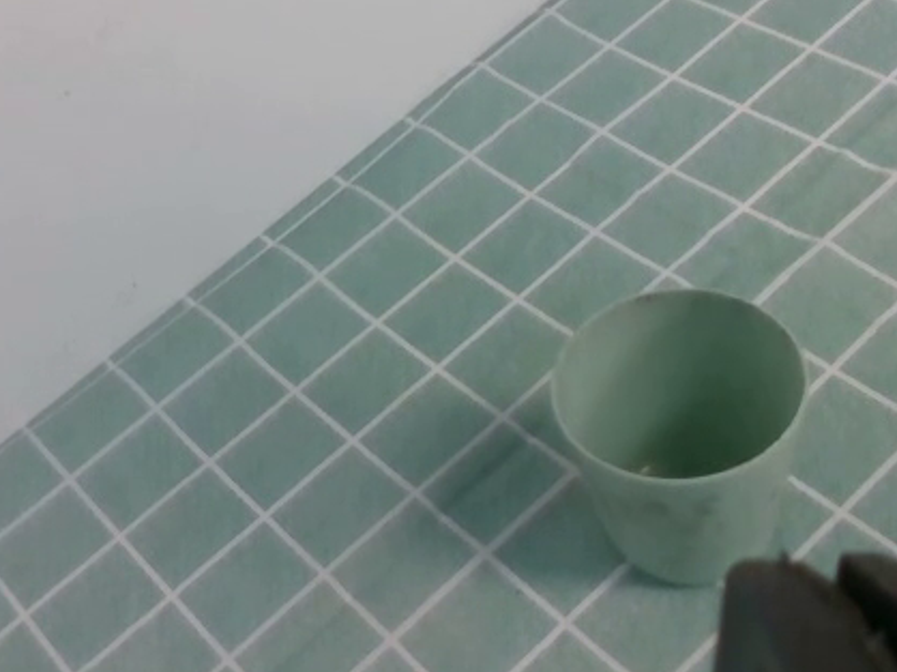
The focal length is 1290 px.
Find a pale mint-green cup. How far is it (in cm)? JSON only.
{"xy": [679, 389], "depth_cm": 45.8}
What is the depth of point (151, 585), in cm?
52.2
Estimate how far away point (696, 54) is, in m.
0.628
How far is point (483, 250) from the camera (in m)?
0.587
